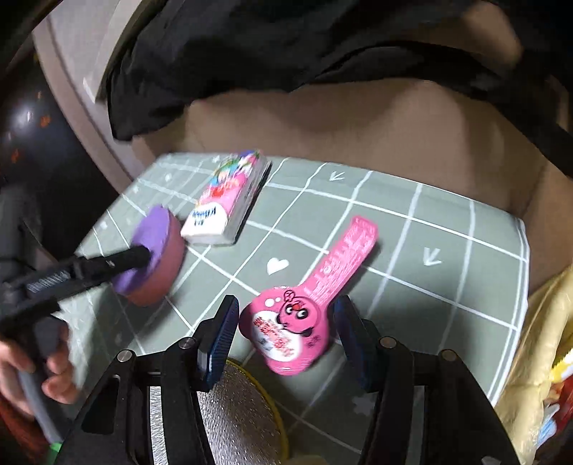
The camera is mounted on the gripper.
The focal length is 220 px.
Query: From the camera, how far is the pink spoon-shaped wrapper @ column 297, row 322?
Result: 0.109 m
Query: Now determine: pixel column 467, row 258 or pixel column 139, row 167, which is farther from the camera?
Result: pixel column 139, row 167
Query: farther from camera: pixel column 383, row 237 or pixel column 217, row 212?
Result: pixel column 217, row 212
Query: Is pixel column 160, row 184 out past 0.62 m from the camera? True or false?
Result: false
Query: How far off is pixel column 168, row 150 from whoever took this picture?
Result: 0.422 m
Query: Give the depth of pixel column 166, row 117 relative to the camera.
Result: 0.290 m
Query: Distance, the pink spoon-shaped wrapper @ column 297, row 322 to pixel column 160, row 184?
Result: 0.338 m
